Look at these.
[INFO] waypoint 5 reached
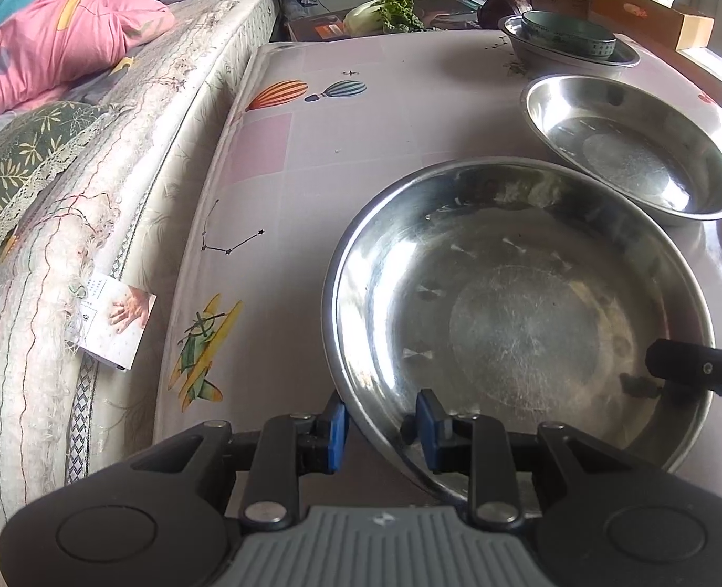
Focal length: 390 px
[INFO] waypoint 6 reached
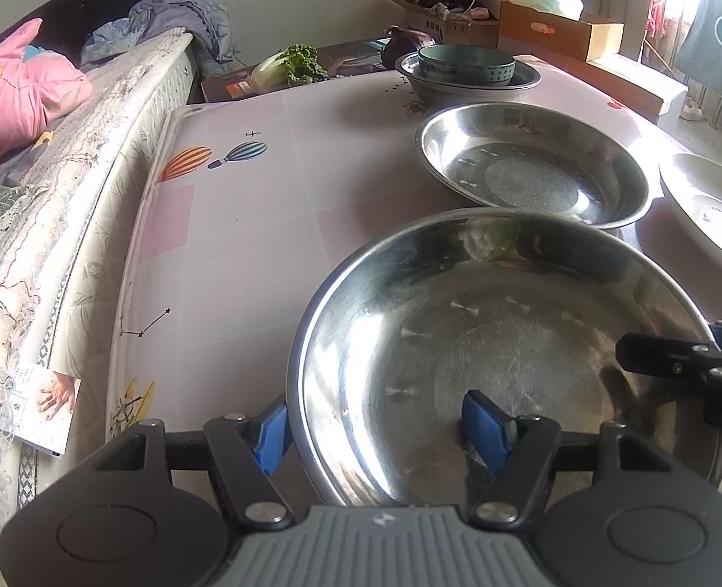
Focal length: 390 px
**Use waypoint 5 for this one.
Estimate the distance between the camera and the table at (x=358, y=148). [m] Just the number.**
0.297

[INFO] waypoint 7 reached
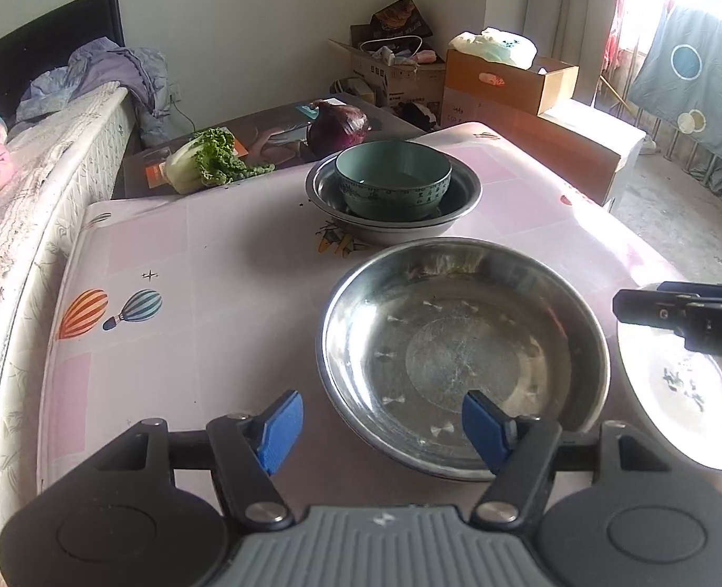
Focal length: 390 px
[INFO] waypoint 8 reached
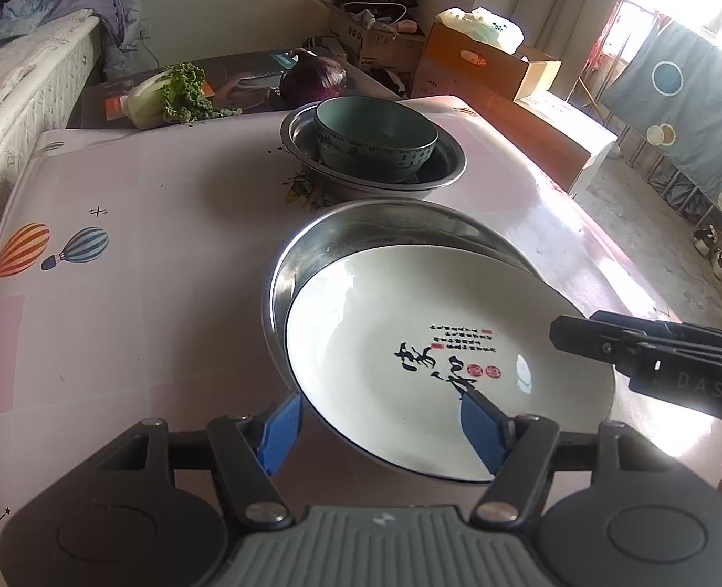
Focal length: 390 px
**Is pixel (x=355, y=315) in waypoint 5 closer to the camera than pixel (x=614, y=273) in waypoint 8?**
Yes

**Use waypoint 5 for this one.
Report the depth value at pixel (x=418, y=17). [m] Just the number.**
0.648

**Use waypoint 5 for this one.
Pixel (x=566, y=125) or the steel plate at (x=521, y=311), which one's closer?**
steel plate at (x=521, y=311)

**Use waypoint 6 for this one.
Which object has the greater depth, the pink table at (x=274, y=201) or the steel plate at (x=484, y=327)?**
pink table

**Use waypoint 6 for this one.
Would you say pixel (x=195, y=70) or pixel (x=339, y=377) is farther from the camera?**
pixel (x=195, y=70)

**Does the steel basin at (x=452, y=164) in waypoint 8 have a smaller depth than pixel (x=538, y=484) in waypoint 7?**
No

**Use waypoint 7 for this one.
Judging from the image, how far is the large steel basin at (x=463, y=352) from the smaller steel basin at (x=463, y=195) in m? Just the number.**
0.164

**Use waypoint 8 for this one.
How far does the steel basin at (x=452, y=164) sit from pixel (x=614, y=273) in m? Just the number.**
0.213

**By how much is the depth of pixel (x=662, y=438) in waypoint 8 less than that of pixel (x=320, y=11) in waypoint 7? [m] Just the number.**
1.197

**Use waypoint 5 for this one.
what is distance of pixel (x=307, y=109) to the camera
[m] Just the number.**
0.348

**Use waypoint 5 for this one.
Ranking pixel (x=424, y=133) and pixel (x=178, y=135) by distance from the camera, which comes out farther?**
pixel (x=178, y=135)

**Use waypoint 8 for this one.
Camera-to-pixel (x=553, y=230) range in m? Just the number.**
0.379

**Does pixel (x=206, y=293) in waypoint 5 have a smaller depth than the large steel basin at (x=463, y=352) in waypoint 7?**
Yes

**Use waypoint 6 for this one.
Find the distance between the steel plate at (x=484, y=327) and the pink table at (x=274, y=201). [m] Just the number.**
0.207

